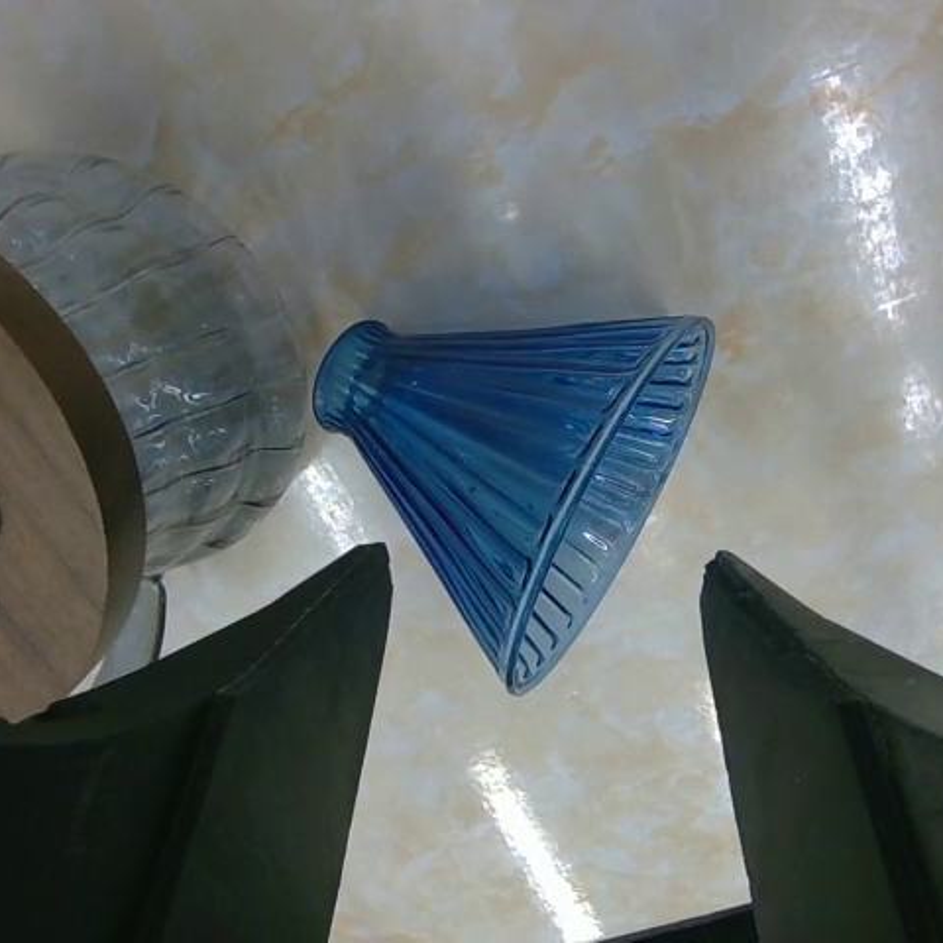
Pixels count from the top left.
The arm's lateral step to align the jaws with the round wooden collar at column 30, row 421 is 72 mm left.
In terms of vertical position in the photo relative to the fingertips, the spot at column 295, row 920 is further down.
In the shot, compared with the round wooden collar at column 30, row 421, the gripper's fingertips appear lower.
